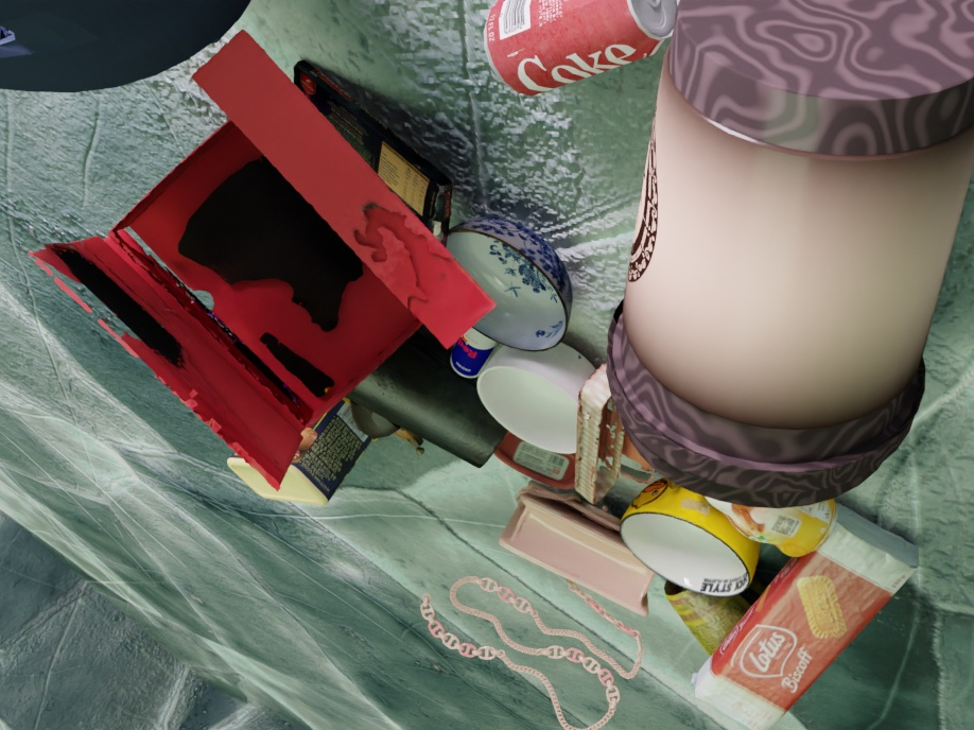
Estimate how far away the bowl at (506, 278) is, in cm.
69.3
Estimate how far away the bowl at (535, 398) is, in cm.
78.0
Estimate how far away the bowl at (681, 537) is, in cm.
81.9
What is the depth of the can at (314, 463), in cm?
105.1
